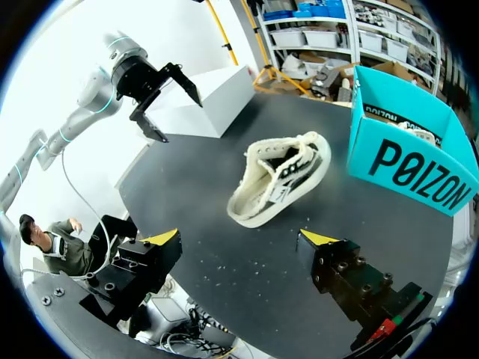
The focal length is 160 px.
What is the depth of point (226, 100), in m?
0.48
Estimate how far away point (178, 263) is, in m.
0.31
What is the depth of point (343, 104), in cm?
114.1
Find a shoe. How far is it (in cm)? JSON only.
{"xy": [281, 180], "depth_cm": 25.6}
